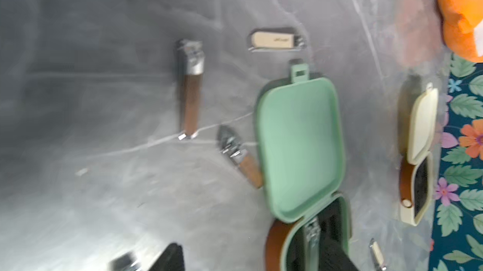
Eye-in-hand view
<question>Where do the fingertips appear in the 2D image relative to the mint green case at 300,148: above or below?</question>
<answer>In the 2D image, the fingertips are below the mint green case at 300,148.</answer>
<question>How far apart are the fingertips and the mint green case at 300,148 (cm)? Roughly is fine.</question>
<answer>That's about 15 centimetres.</answer>
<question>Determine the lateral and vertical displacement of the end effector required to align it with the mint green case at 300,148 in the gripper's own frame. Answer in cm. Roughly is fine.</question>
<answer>Move 4 centimetres to the right and 5 centimetres down.</answer>
